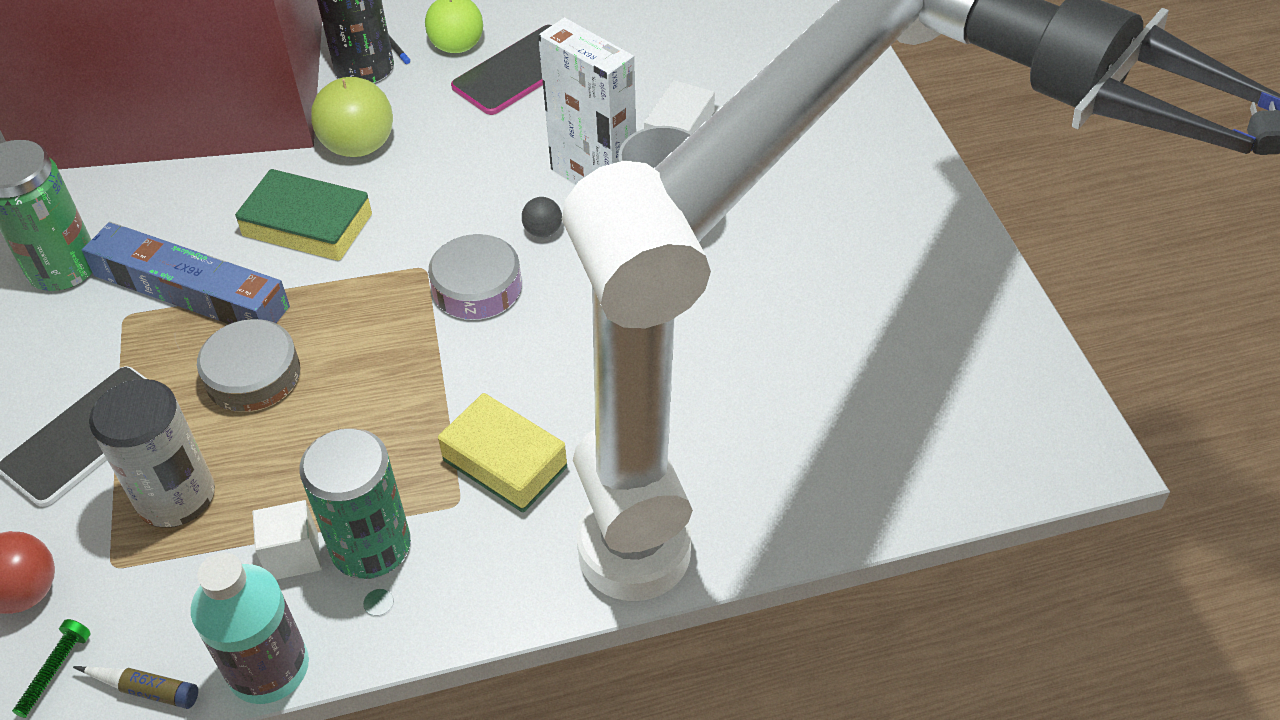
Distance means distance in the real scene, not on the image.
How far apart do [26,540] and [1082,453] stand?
861mm

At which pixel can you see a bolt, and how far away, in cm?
[52,664], 101.5 cm

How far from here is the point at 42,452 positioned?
1149 millimetres

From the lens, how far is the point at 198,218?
4.394ft

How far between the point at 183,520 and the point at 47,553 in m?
0.10

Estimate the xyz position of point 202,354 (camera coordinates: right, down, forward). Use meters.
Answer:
(-0.386, -0.005, 1.180)

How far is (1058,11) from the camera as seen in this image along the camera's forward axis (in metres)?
0.99

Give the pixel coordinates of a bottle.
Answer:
(248,629)

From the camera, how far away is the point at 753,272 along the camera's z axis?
1279 mm

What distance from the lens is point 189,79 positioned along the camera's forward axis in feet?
4.33

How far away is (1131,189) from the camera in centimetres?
243.6

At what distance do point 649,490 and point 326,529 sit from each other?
0.838 ft

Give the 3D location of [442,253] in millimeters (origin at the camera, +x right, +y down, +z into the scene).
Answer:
(-185, -100, 1254)

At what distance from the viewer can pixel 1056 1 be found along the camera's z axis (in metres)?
2.80

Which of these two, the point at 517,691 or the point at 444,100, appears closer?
the point at 444,100

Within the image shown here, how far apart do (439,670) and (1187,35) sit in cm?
229.6

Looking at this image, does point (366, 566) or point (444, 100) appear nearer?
point (366, 566)

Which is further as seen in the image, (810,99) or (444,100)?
(444,100)

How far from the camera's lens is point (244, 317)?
1.23 m
